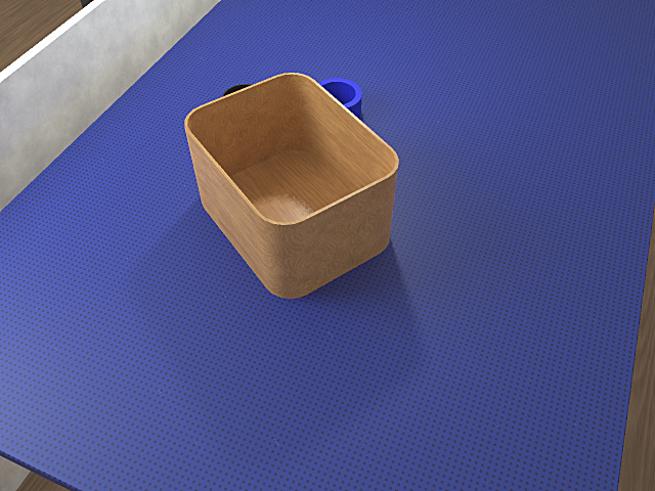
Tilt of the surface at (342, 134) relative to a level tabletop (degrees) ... 90
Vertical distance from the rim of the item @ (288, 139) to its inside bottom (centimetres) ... 17.0
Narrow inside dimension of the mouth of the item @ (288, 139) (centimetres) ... 22.8
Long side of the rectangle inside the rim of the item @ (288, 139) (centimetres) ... 29.5
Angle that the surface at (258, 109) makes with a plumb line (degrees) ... 0
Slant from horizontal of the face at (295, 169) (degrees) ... 0
